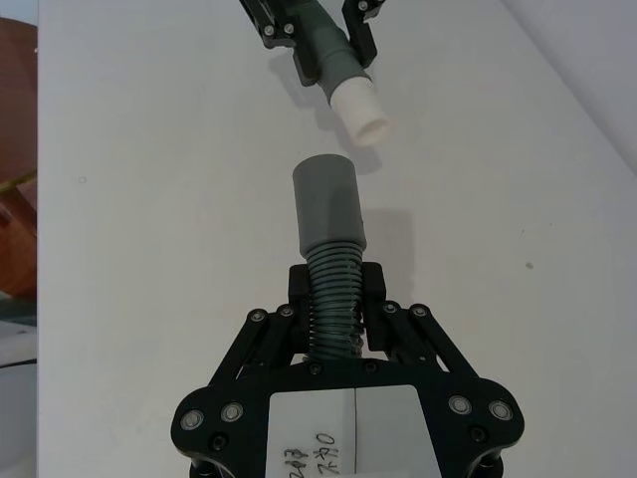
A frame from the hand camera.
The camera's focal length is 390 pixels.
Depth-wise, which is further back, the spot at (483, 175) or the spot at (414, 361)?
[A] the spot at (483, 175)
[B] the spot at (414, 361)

A

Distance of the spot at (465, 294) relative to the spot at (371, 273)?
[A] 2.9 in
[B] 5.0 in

B

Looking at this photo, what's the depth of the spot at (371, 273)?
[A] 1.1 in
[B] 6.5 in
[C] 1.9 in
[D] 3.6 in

B

